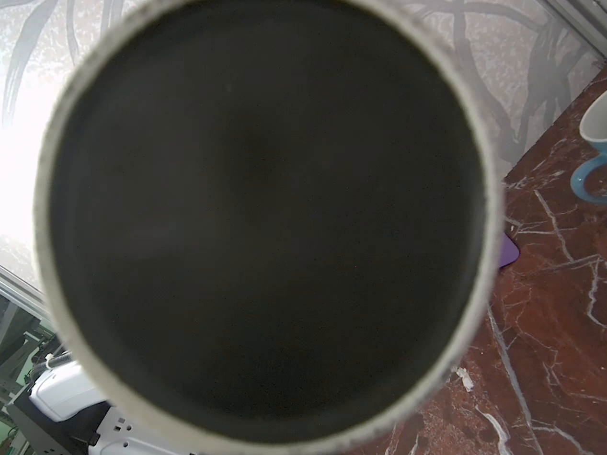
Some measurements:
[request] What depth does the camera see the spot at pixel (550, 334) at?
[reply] 15.1 in, roughly.
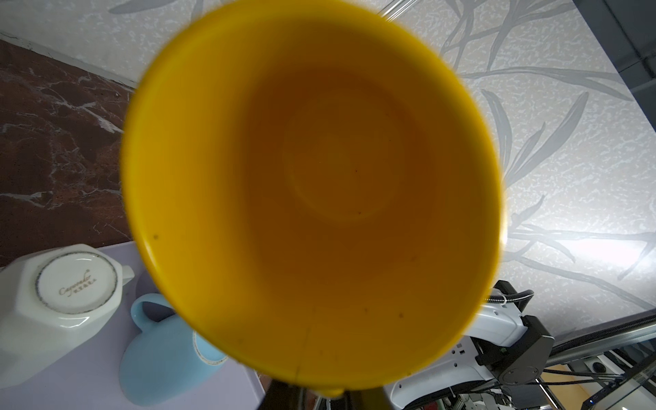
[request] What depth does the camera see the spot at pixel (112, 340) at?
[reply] 10.3 in, roughly.
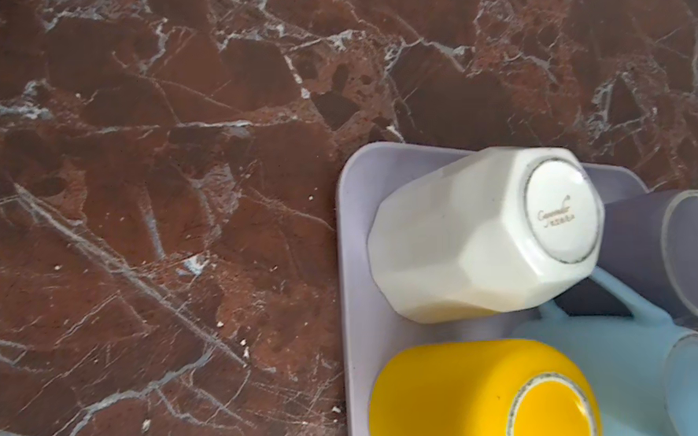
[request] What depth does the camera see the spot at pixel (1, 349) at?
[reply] 9.3 in, roughly.
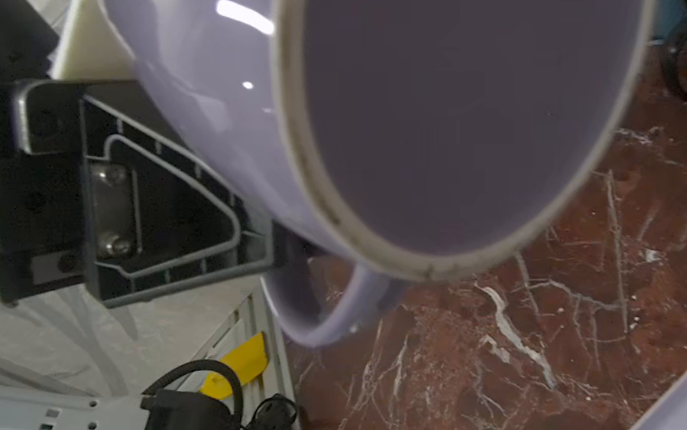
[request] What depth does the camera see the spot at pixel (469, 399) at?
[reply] 16.6 in, roughly.
